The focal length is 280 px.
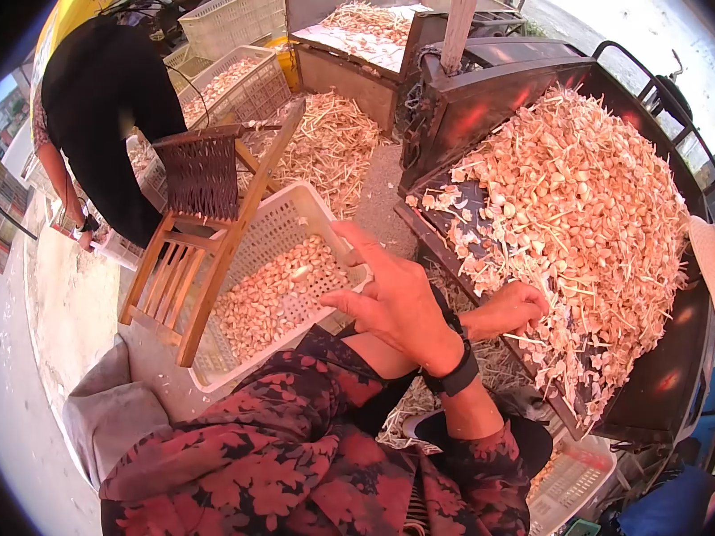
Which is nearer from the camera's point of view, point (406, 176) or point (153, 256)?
point (406, 176)

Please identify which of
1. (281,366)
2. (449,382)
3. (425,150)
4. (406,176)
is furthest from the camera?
(406,176)

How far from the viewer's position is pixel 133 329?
0.67 meters

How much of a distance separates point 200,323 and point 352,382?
38.1 centimetres

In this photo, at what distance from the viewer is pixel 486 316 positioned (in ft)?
1.05

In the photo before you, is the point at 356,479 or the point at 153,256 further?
the point at 153,256

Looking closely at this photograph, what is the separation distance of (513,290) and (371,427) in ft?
0.97

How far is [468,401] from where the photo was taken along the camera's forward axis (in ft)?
0.79

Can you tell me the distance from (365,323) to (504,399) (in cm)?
59.7

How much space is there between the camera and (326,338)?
1.064ft

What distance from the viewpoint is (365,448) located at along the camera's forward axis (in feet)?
0.76

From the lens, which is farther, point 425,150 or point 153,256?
point 153,256

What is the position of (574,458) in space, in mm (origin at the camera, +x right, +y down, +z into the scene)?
(709, 635, 528)

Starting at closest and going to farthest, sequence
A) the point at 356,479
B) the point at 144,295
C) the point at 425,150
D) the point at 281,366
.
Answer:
1. the point at 356,479
2. the point at 281,366
3. the point at 425,150
4. the point at 144,295

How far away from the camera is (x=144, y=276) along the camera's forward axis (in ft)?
1.82

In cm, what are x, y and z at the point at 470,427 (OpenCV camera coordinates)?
(11.8, 16.9, 23.9)

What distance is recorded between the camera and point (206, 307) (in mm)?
518

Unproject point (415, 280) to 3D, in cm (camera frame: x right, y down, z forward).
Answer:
(4.8, 1.0, 22.6)

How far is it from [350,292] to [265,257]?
62.5 cm

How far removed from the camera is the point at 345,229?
0.24 m

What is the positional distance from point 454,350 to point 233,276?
0.72 meters

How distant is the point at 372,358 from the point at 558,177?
46.3cm

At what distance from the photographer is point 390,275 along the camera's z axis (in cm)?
22.5
